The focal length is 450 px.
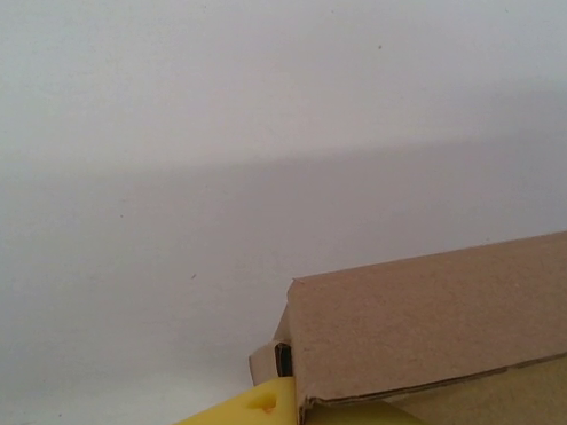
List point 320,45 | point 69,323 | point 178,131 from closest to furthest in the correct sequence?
point 69,323 → point 178,131 → point 320,45

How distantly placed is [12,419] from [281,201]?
13.9cm

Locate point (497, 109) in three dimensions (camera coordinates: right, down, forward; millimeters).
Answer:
(119, -57, 249)

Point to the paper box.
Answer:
[482,316]

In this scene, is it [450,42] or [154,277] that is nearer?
[154,277]

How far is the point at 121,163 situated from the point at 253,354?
10.3 centimetres

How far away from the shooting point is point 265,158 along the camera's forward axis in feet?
0.711

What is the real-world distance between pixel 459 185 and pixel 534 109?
72 millimetres

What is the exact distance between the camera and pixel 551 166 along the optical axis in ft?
0.797

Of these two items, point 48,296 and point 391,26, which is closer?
point 48,296

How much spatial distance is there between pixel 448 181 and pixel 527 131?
6.2 centimetres

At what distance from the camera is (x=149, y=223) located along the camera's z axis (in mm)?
198

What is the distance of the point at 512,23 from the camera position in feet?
0.891

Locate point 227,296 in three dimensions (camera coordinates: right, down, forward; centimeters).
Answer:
(-2.4, 3.6, 19.3)

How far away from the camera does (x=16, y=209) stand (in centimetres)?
19.1

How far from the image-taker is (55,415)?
0.168 metres

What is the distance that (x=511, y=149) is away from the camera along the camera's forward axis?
242 millimetres

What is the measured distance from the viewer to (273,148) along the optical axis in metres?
0.219
